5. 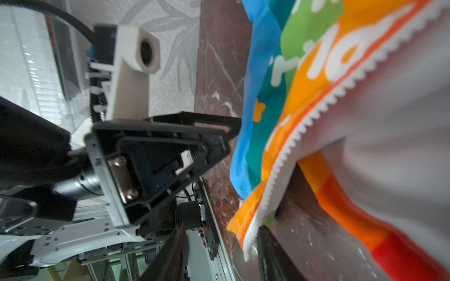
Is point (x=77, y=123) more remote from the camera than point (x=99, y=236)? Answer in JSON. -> {"answer": true}
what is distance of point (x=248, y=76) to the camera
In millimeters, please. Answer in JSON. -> {"answer_mm": 170}
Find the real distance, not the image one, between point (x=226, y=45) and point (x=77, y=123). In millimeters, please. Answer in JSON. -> {"answer_mm": 466}
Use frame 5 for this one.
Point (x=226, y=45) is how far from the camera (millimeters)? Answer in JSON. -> {"answer_mm": 278}
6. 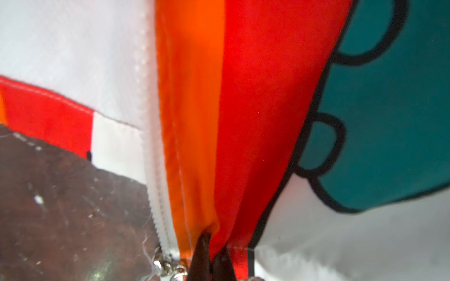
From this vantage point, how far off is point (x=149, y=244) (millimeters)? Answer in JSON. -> {"answer_mm": 103}
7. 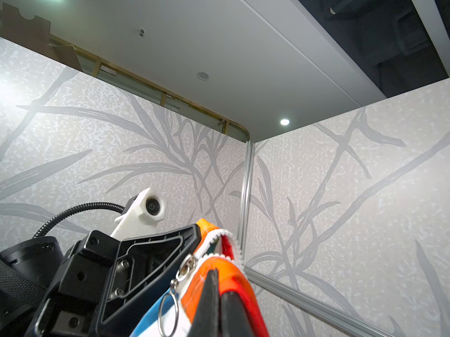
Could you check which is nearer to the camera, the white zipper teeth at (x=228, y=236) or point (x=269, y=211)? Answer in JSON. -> {"answer": "white zipper teeth at (x=228, y=236)"}
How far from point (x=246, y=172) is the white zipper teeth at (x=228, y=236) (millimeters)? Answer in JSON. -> {"answer_mm": 806}
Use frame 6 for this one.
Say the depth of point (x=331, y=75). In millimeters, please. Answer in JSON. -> {"answer_mm": 70}
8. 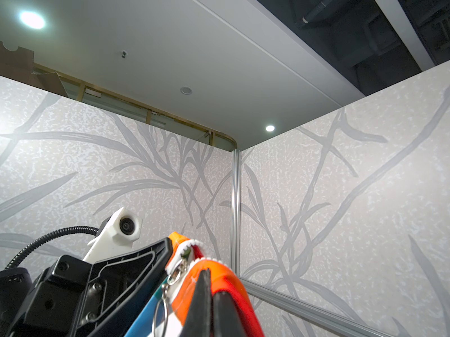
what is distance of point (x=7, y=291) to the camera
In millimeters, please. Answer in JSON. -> {"answer_mm": 153}
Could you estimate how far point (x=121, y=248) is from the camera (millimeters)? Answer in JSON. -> {"answer_mm": 202}
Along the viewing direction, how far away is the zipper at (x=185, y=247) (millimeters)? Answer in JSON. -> {"answer_mm": 122}
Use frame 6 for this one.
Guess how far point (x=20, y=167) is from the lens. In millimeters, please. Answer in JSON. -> {"answer_mm": 90}
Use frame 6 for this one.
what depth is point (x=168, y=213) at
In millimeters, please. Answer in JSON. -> {"answer_mm": 83}
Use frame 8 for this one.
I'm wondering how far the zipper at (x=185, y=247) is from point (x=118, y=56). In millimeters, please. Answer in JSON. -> {"answer_mm": 2186}
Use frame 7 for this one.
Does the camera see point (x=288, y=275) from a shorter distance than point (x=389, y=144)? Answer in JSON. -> {"answer": false}
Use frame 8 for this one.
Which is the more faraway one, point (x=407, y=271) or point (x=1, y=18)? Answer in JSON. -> {"answer": "point (x=1, y=18)"}
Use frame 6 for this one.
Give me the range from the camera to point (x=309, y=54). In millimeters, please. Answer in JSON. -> {"answer_mm": 67}
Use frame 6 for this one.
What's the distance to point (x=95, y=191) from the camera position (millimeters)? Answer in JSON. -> {"answer_mm": 93}
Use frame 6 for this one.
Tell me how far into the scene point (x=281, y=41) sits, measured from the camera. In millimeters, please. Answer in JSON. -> {"answer_mm": 65}
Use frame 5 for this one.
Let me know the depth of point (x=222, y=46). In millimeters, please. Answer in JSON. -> {"answer_mm": 296}
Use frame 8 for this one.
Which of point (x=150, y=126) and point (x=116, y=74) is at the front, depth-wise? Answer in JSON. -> {"answer": "point (x=150, y=126)"}
